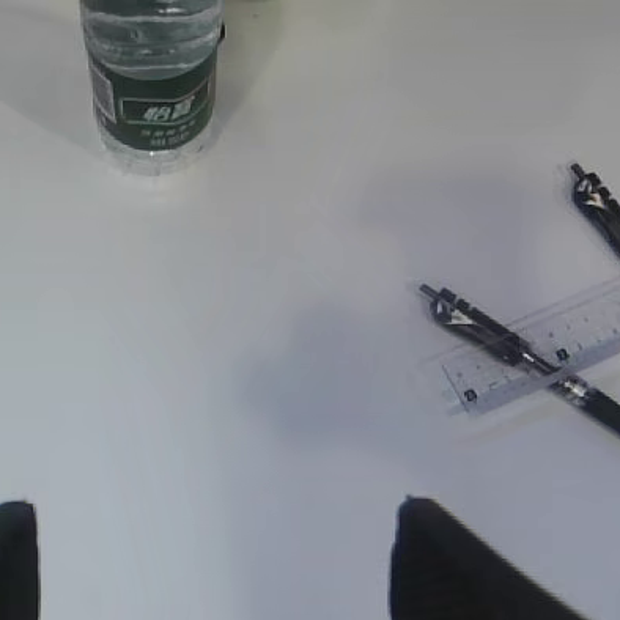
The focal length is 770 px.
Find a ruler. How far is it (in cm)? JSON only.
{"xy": [611, 318], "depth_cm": 38.9}
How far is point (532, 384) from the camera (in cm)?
37.5
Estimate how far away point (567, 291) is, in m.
0.394
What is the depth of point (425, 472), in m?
0.362
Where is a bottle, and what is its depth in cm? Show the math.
Pixel: (153, 47)
Opposite edges: (93, 87), (214, 87)
Apparent size = 214 - 93 = 121 px
Physical size ≈ 5.4 cm
Distance = focal length × physical size / apparent size = 770 × 5.4 / 121 = 34.4 cm
